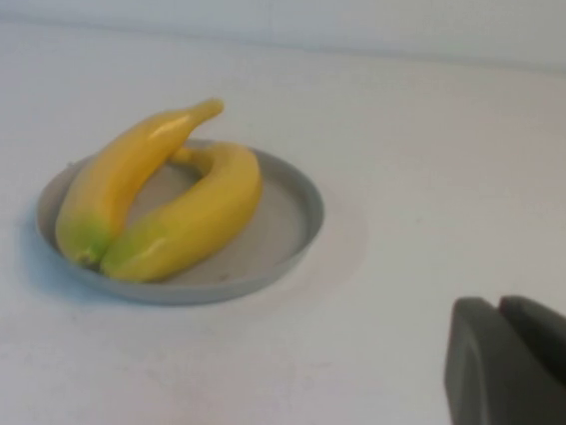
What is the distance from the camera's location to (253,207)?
1.286 ft

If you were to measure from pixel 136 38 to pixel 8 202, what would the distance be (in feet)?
1.317

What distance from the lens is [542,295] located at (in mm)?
386

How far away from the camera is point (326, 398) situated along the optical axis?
0.979 ft

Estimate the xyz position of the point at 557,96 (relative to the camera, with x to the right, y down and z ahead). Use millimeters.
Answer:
(312, -132, 708)

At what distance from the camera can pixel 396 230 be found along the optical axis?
1.436ft

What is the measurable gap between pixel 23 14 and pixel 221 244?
1.768 ft

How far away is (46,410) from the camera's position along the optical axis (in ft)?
0.912

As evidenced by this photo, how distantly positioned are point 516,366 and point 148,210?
13.84 inches

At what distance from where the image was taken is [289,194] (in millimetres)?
452

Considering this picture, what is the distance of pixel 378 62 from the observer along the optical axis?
30.10 inches

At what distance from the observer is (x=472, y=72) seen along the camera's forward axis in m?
0.758

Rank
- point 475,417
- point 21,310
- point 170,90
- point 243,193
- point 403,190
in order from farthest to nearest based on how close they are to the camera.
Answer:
point 170,90 → point 403,190 → point 243,193 → point 21,310 → point 475,417

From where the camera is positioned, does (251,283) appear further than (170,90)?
No

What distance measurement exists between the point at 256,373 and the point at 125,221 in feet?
0.487

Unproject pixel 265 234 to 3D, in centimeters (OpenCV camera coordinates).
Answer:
(-1.2, 1.5, 40.8)

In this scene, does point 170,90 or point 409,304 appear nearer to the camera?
point 409,304

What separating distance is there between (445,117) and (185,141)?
0.967ft

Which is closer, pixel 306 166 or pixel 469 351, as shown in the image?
pixel 469 351

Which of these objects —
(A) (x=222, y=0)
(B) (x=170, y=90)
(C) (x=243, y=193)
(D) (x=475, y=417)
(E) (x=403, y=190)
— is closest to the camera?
(D) (x=475, y=417)

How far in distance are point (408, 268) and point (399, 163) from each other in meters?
0.156

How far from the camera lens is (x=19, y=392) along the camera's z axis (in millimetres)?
285

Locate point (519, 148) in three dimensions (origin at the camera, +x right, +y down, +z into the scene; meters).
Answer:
(0.220, -0.059, 0.576)
